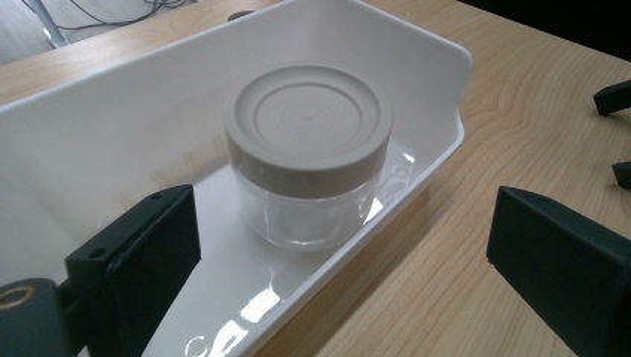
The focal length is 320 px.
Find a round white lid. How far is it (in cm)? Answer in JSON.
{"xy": [307, 115], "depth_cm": 15.7}
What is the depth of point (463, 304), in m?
0.185
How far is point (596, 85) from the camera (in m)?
0.327
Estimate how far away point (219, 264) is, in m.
0.197
